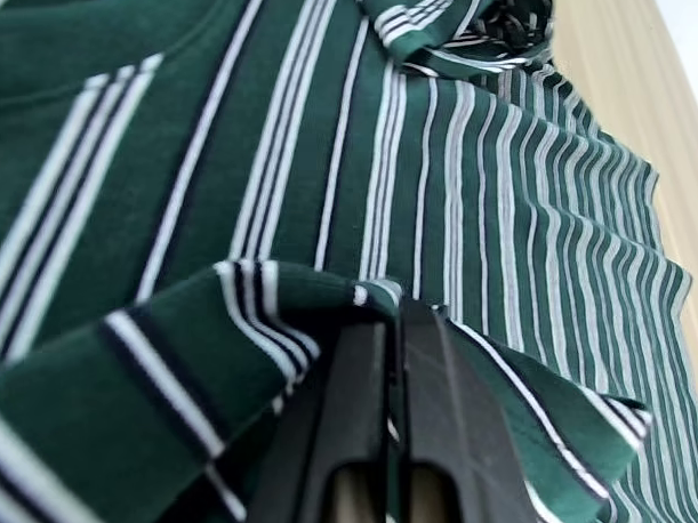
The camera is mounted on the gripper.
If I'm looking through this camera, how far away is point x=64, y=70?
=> around 92mm
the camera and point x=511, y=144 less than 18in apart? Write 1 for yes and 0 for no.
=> 1
